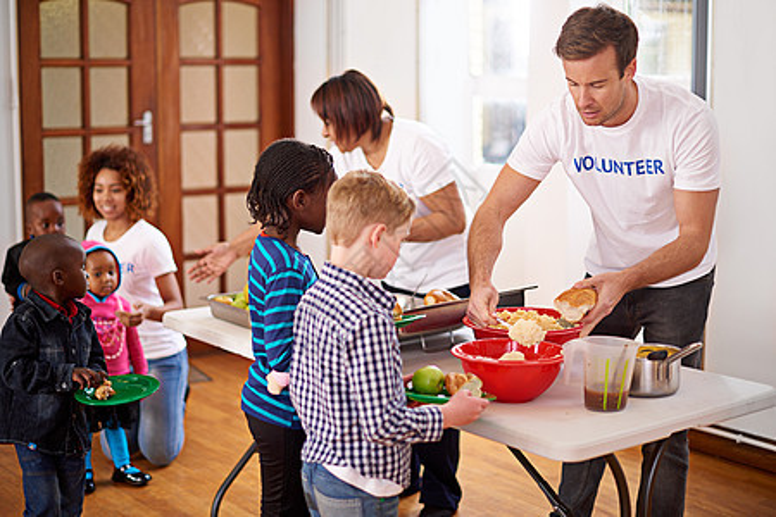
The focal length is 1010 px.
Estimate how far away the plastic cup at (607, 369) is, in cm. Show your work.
Opposite edges: (610, 336), (610, 412)
Actual size ≈ 15.2 cm
Size in pixels = 412 - 336 = 76 px
Depth = focal length · actual size / size in pixels = 1010 · 15.2 / 76 = 202.0 cm
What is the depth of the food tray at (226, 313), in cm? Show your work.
Opposite edges: (207, 300), (249, 314)
Actual size ≈ 13.0 cm
Size in pixels = √((249 - 207)² + (314 - 300)²) = 44 px
Depth = focal length · actual size / size in pixels = 1010 · 13.0 / 44 = 298.4 cm
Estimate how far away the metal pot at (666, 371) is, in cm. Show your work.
Opposite edges: (637, 348), (702, 348)
Actual size ≈ 13.7 cm
Size in pixels = 702 - 637 = 65 px
Depth = focal length · actual size / size in pixels = 1010 · 13.7 / 65 = 212.9 cm
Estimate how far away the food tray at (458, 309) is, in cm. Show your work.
Opposite edges: (404, 312), (537, 287)
Actual size ≈ 34.9 cm
Size in pixels = √((537 - 404)² + (312 - 287)²) = 135 px
Depth = focal length · actual size / size in pixels = 1010 · 34.9 / 135 = 261.1 cm
